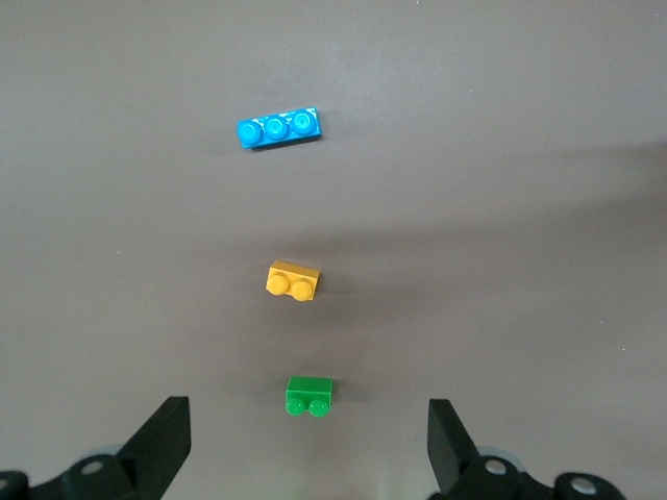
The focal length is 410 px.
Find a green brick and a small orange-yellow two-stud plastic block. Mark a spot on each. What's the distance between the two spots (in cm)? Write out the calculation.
Green brick: at (309, 393), depth: about 56.0 cm
Small orange-yellow two-stud plastic block: at (293, 280), depth: about 51.3 cm
Difference in the image plane: about 16.0 cm
Depth difference = 56.0 - 51.3 = 4.7 cm
Distance = sqrt(difference in the image plane^2 + depth difference^2) = sqrt(16.0^2 + 4.7^2) = 16.7 cm
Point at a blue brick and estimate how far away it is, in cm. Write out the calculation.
Location: (299, 124)
Opposite edges: (238, 136), (318, 121)
Size in the image = sqrt((318 - 238)^2 + (136 - 121)^2) = 81 px
Physical size: about 9.3 cm
Distance from the camera = focal length * physical size / size in the image = 410 * 9.3 / 81 = 47.1 cm
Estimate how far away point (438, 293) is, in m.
0.551
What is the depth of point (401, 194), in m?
0.520
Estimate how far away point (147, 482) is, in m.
0.117
